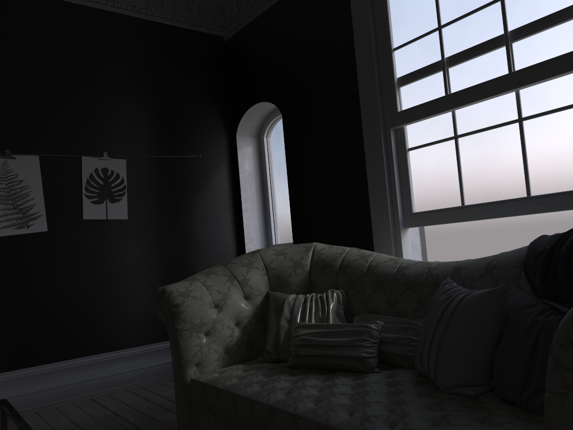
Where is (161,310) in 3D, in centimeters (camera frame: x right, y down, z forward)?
(-77, 53, 305)

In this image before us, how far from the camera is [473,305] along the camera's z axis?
2.05 m

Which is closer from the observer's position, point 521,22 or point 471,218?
point 521,22

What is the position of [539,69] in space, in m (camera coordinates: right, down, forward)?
(1.39, -0.85, 2.72)

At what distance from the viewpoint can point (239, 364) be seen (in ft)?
9.68

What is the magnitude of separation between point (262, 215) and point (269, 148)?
752 millimetres

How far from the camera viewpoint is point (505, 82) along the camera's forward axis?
2874 mm

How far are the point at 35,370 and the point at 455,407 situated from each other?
3.51 meters

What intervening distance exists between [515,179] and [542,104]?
0.44 metres

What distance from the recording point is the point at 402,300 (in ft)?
9.10

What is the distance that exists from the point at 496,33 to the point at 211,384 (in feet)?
8.49

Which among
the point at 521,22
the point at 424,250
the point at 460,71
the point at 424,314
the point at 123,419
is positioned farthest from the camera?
the point at 424,250

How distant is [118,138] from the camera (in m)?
4.69

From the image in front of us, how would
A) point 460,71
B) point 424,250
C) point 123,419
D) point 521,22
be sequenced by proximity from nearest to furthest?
point 521,22
point 460,71
point 123,419
point 424,250

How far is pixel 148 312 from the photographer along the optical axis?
470 cm

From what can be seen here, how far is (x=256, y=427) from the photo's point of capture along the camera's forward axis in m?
2.26

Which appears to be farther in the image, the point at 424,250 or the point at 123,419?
the point at 424,250

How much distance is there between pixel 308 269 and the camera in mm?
3288

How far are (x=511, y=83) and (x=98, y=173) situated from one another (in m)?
3.46

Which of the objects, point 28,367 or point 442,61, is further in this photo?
point 28,367

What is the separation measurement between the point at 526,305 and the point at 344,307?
1248 mm

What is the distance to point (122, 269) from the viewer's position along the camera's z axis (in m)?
4.59

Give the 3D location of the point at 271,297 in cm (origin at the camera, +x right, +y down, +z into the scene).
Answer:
(-10, 46, 318)
